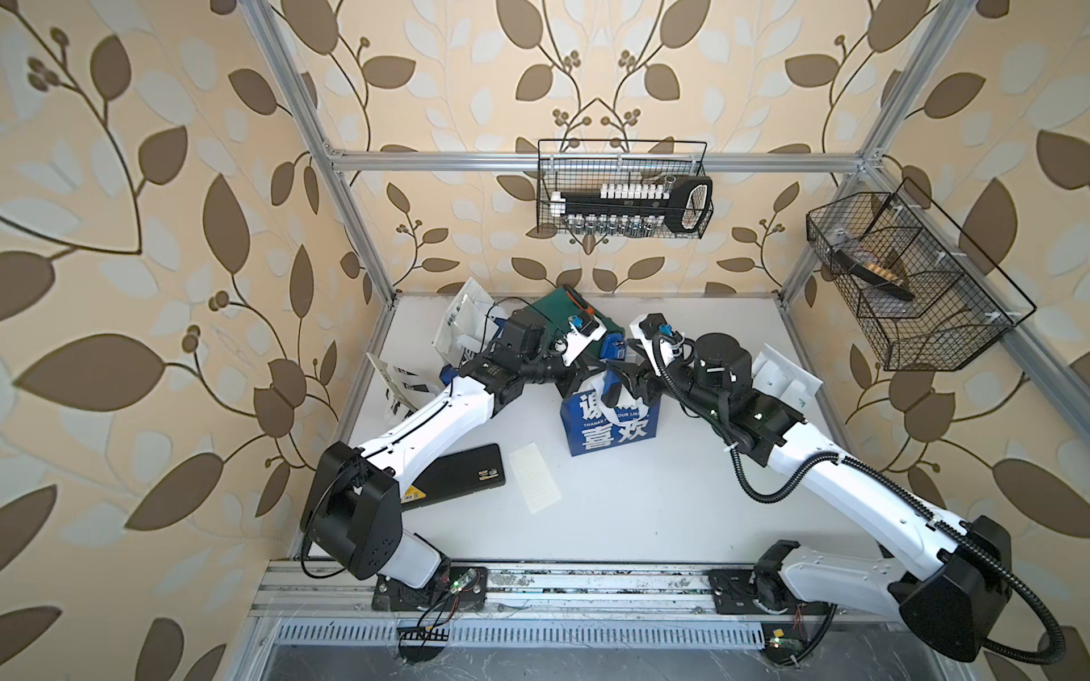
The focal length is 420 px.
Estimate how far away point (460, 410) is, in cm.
53.8
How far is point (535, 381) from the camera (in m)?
0.69
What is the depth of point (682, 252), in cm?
114.9
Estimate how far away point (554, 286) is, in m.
1.24
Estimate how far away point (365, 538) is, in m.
0.43
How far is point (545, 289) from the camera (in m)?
1.23
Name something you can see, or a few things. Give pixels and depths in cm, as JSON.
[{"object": "white receipt", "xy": [540, 488], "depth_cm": 88.1}, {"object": "black socket tool set", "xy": [680, 205], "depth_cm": 82.8}, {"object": "dark object in right basket", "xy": [860, 272], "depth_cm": 75.2}]
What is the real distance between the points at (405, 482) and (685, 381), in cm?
40.0
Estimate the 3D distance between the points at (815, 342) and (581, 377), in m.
0.83
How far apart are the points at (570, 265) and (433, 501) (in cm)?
69.2
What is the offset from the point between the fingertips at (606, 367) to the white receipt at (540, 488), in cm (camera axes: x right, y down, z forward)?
-12.9, 26.3, 10.2
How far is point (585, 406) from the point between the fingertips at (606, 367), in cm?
10.4
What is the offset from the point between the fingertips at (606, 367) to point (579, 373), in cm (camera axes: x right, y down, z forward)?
-5.4, 0.4, -9.1
